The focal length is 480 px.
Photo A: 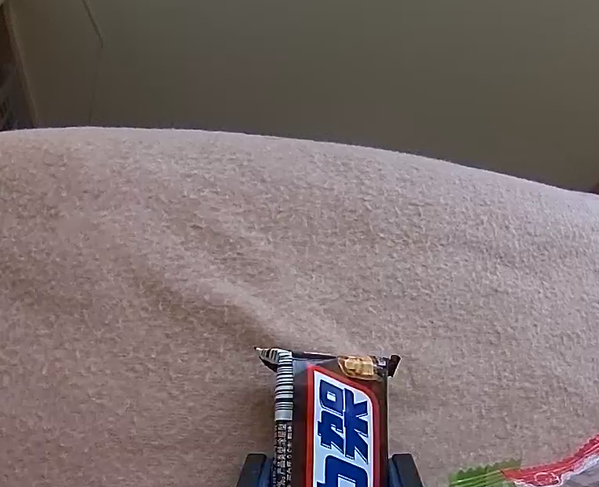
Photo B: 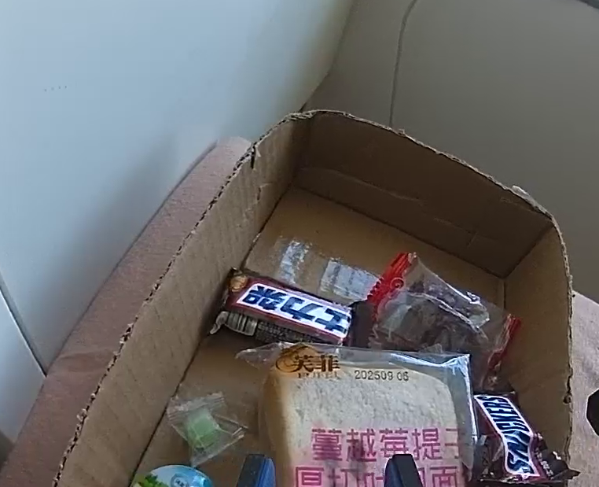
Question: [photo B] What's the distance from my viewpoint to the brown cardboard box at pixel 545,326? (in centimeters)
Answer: 22.2 cm

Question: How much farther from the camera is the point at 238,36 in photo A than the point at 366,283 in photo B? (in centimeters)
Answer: 29.0 cm

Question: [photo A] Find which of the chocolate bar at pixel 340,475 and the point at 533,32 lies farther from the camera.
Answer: the point at 533,32

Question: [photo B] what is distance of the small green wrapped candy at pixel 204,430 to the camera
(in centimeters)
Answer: 17.9 cm

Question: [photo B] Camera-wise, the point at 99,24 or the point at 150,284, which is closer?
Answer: the point at 99,24

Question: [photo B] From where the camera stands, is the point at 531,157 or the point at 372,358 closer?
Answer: the point at 372,358

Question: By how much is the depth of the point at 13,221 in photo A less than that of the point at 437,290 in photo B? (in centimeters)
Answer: 8.5 cm

